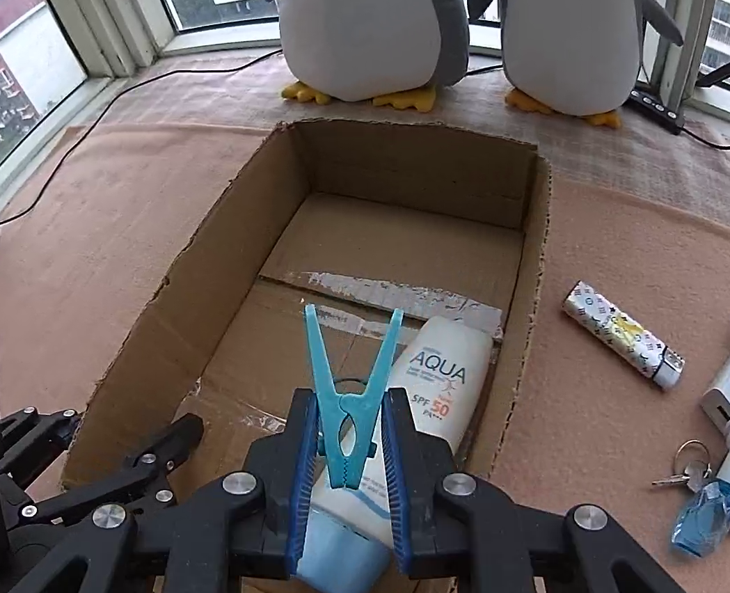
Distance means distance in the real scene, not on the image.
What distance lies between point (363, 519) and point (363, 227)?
0.181 meters

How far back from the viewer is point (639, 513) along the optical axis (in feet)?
0.533

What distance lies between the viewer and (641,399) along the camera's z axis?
0.193m

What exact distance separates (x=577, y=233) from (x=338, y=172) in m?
0.164

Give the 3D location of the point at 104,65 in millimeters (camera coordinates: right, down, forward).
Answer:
(-401, -358, 505)

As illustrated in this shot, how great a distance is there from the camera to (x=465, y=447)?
0.614 ft

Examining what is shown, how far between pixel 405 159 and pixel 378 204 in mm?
42

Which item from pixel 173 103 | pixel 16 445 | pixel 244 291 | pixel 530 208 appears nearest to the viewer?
pixel 16 445

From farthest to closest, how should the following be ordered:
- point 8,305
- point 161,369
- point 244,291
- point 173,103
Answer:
point 173,103 > point 8,305 > point 244,291 > point 161,369

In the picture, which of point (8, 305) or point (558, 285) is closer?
point (558, 285)

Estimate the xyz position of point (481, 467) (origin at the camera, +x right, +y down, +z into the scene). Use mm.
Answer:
(44, 64, 148)

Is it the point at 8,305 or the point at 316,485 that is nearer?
the point at 316,485

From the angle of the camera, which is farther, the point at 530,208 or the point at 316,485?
the point at 530,208

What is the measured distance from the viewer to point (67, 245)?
13.13 inches

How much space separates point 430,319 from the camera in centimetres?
22.1

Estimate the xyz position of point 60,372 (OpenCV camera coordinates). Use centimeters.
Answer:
(-22.6, 5.8, 25.8)

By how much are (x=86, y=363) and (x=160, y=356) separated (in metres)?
0.106

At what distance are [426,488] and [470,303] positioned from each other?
162 mm

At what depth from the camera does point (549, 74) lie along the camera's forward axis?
0.292 m

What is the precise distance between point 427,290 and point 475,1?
10.06 inches

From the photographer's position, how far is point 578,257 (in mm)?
246

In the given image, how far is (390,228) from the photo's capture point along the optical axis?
10.72 inches

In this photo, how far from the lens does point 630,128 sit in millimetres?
309
